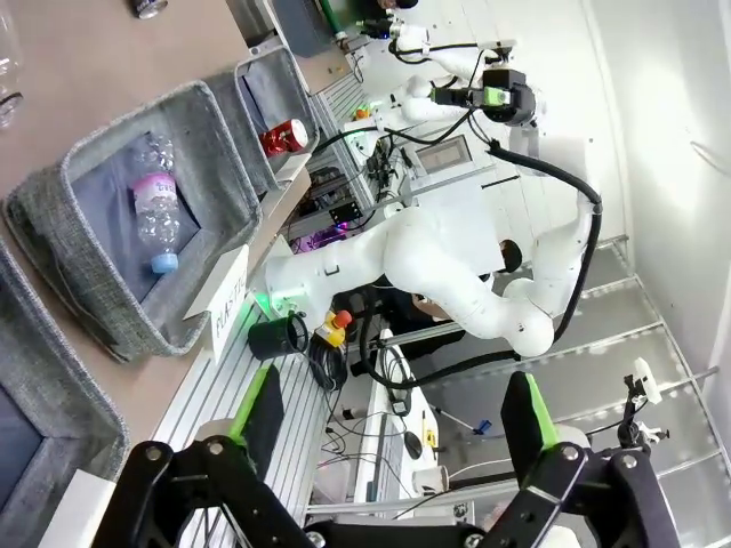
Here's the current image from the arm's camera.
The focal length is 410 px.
[request] Compute the depth of the spot at (546,362) in camera coordinates.
1) 0.8 m
2) 2.8 m
3) 1.5 m
[reply] 2
[request] Compute the depth of the spot at (364,199) in camera coordinates.
1) 2.9 m
2) 1.9 m
[reply] 2
[request] Compute the depth of the spot at (352,73) in camera coordinates.
1) 0.8 m
2) 0.4 m
3) 1.3 m
4) 2.3 m
[reply] 4
[request] Compute the depth of the spot at (313,18) in camera coordinates.
1) 0.9 m
2) 1.5 m
[reply] 2
[request] Compute the depth of the spot at (109,178) in camera coordinates. (Unit: m) Roughly is fine.
[reply] 0.4 m
